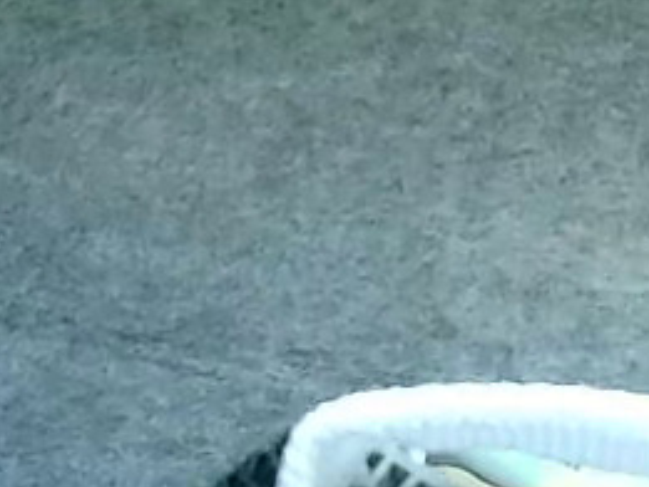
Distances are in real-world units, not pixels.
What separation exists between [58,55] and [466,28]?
12.9 centimetres

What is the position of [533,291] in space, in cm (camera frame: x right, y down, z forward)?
(5.7, 1.3, 30.6)

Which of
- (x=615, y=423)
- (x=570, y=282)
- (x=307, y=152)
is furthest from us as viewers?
(x=307, y=152)

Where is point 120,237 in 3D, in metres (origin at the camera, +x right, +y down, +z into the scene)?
(-0.060, -0.002, 0.331)

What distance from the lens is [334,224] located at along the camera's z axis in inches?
12.72

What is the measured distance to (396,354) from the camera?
0.304m

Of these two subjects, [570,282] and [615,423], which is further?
[570,282]

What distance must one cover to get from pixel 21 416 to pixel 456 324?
0.122 m

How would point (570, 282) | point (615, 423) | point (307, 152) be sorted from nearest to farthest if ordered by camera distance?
point (615, 423) → point (570, 282) → point (307, 152)

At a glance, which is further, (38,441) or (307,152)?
(307,152)

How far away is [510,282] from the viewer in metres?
0.308

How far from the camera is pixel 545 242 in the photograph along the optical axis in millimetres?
312

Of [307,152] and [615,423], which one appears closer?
[615,423]

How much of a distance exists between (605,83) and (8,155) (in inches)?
7.14

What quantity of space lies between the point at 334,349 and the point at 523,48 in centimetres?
11.0

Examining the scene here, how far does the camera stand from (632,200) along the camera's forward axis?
31.4 centimetres

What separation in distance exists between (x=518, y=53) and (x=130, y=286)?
5.31 inches

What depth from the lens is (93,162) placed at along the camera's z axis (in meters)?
0.343

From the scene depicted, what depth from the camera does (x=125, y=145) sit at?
0.344 m

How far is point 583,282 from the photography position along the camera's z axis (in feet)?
1.002

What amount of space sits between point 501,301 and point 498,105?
6.3 cm

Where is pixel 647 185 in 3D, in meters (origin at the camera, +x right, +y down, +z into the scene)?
(0.091, -0.017, 0.315)

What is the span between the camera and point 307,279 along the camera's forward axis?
1.040 feet
